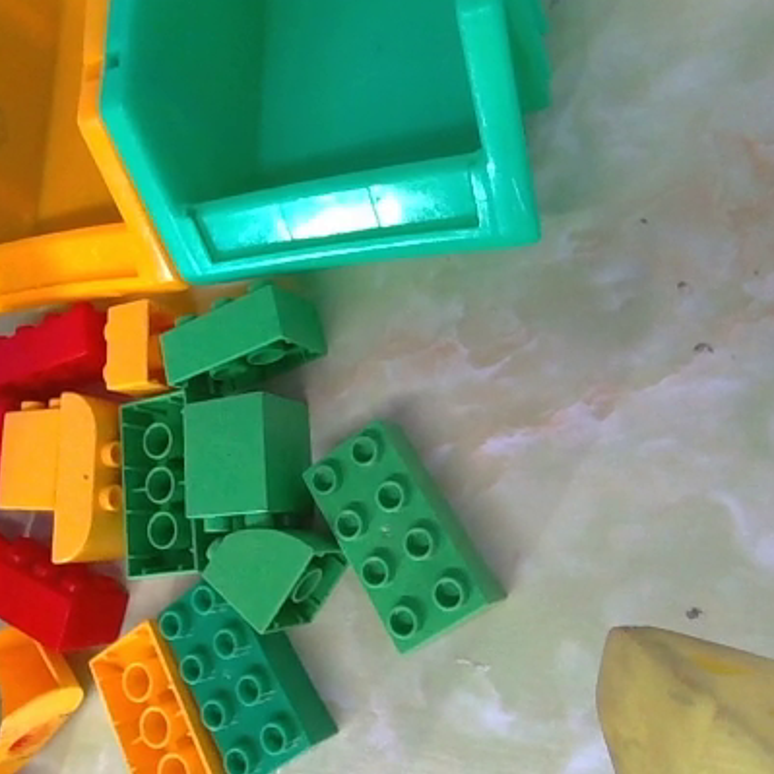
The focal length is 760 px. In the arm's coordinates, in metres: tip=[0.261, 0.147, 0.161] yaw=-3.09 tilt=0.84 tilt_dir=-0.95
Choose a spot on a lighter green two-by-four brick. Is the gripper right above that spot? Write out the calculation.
Lighter green two-by-four brick: at (406, 534)
Going straight down, the gripper lands at: (565, 603)
Error right in the picture ≈ -0.037 m
Error up in the picture ≈ 0.021 m
Picture right, in the arm's axes = (cos(yaw), sin(yaw)) = (cos(-3.09), sin(-3.09)) = (-0.999, -0.052)
Picture up, in the arm's axes = (-sin(yaw), cos(yaw)) = (0.052, -0.999)
Move = error right × picture right + error up × picture up = -0.037 × (-0.999, -0.052) + 0.021 × (0.052, -0.999) = (0.038, -0.019) m
New position = tip + move = (0.261, 0.147) + (0.038, -0.019) = (0.299, 0.128) m
Length of the move = √(0.038² + (-0.019)²) = 0.042 m
Lined up (within 0.02 m)? 0.042 ≥ 0.02, so no
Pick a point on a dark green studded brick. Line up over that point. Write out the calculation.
Dark green studded brick: at (247, 685)
Going straight down, the gripper lands at: (565, 603)
Error right in the picture ≈ -0.095 m
Error up in the picture ≈ -0.025 m
Picture right, in the arm's axes = (cos(yaw), sin(yaw)) = (cos(-3.09), sin(-3.09)) = (-0.999, -0.052)
Picture up, in the arm's axes = (-sin(yaw), cos(yaw)) = (0.052, -0.999)
Move = error right × picture right + error up × picture up = -0.095 × (-0.999, -0.052) + (-0.025) × (0.052, -0.999) = (0.094, 0.030) m
New position = tip + move = (0.261, 0.147) + (0.094, 0.030) = (0.355, 0.177) m
Length of the move = √(0.094² + 0.030²) = 0.099 m
Lined up before the move (within 0.02 m)? 0.099 ≥ 0.02, so no
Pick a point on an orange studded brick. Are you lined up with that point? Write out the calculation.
Orange studded brick: at (158, 724)
Going straight down, the gripper lands at: (565, 603)
Error right in the picture ≈ -0.135 m
Error up in the picture ≈ -0.040 m
Picture right, in the arm's axes = (cos(yaw), sin(yaw)) = (cos(-3.09), sin(-3.09)) = (-0.999, -0.052)
Picture up, in the arm's axes = (-sin(yaw), cos(yaw)) = (0.052, -0.999)
Move = error right × picture right + error up × picture up = -0.135 × (-0.999, -0.052) + (-0.040) × (0.052, -0.999) = (0.133, 0.047) m
New position = tip + move = (0.261, 0.147) + (0.133, 0.047) = (0.394, 0.194) m
Length of the move = √(0.133² + 0.047²) = 0.141 m
Lined up (within 0.02 m)? 0.141 ≥ 0.02, so no
